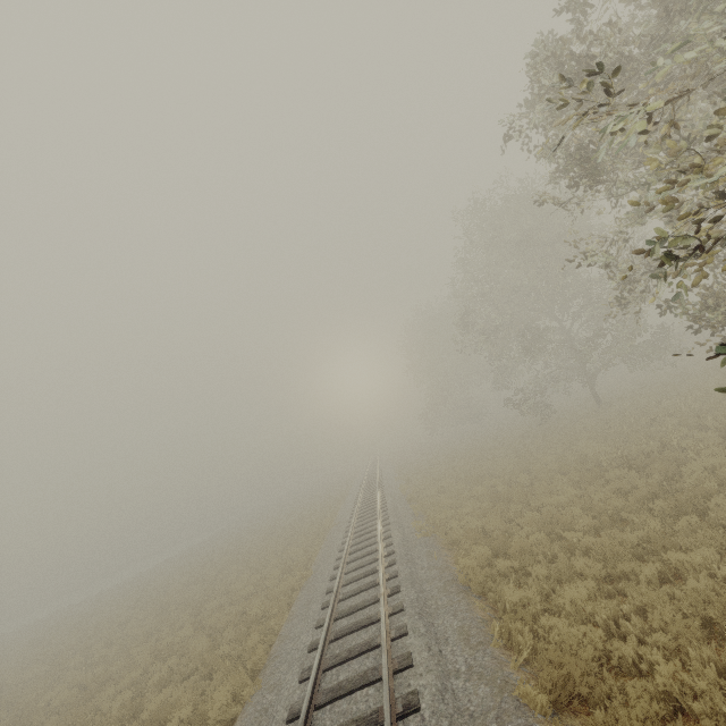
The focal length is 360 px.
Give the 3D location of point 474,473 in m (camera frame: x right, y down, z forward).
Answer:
(6.72, 6.65, 21.83)

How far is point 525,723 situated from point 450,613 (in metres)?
3.36

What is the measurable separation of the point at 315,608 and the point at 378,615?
317cm

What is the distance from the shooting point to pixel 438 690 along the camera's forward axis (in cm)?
592

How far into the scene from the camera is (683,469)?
1050cm

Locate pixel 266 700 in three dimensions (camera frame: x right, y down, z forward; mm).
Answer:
(-2085, 7256, 7805)

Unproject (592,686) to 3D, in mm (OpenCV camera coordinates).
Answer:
(3409, 4806, 5387)

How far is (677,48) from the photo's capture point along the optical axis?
11.7 ft

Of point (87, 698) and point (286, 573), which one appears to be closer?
point (87, 698)

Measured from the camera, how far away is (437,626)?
7863 mm

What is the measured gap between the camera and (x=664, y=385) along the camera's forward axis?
2338cm

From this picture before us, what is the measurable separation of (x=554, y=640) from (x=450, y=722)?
95.0 inches

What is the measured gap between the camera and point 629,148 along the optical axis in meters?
8.61

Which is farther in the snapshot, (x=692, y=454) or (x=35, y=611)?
(x=35, y=611)

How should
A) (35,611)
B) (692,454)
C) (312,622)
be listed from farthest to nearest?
(35,611) > (692,454) > (312,622)

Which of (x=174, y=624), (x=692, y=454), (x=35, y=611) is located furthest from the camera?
(x=35, y=611)

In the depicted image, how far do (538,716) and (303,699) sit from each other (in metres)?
4.35

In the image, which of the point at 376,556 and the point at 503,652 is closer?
the point at 503,652

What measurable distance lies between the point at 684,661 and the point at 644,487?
6.21 metres

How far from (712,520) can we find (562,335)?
2155cm

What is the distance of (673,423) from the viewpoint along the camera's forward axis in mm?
15141
